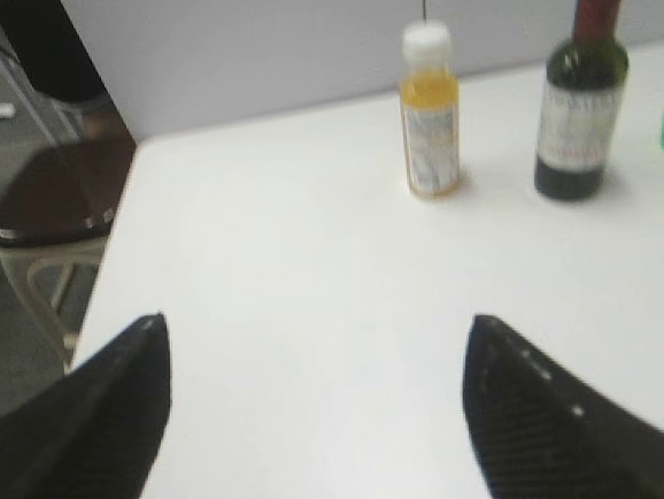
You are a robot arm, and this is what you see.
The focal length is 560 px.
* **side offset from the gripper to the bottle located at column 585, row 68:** Right: 190 mm.
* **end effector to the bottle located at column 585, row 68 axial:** 302 mm.
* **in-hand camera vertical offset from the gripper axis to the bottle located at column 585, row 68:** Up: 23 mm.
